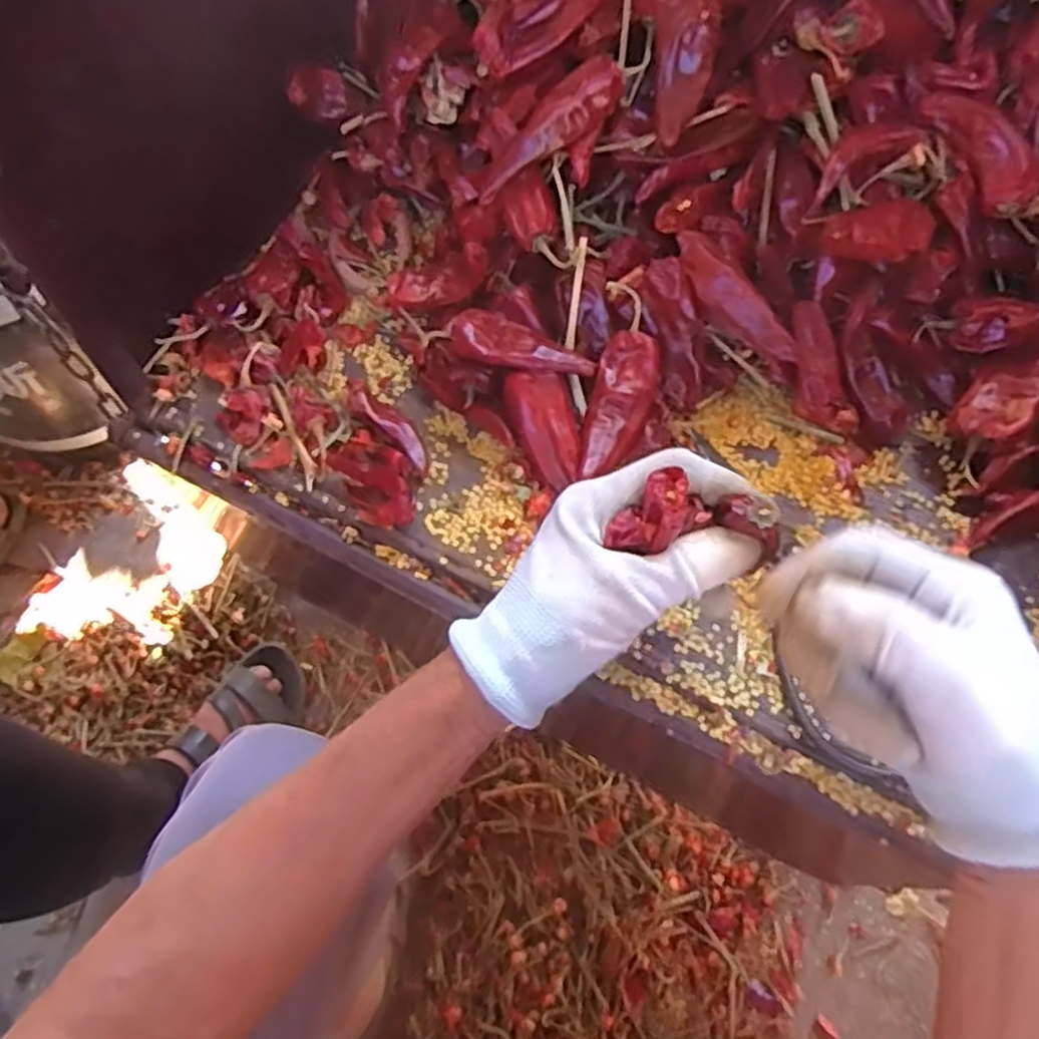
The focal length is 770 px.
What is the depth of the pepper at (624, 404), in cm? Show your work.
Edge pixels: (639, 331), (600, 475)
Actual size ~ 8.3 cm
Size in pixels = sqrt((639 - 600)**2 + (475 - 331)**2) = 149 px
Distance from the camera = focal length * actual size / size in pixels = 770 * 8.3 / 149 = 42.9 cm
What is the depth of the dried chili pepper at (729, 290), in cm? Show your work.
Edge pixels: (681, 232), (789, 364)
Actual size ~ 9.3 cm
Size in pixels = sqrt((789 - 681)**2 + (364 - 232)**2) = 171 px
Distance from the camera = focal length * actual size / size in pixels = 770 * 9.3 / 171 = 41.9 cm
